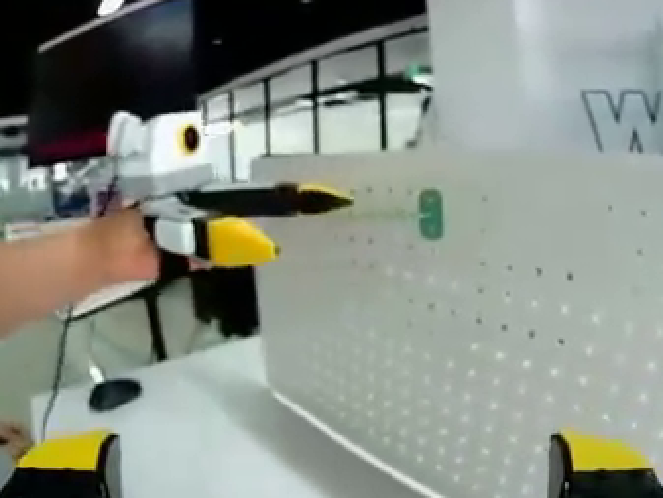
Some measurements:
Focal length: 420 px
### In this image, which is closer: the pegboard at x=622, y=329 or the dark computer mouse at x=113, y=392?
pegboard

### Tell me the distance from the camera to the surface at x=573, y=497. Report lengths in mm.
69

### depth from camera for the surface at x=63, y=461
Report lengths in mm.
78

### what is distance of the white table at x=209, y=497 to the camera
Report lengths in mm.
410

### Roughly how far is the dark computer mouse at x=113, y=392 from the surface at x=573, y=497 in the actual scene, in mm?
688

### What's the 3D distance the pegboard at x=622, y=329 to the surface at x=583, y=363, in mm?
42

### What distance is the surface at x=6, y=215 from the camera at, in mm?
3991

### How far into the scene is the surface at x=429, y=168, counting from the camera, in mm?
349

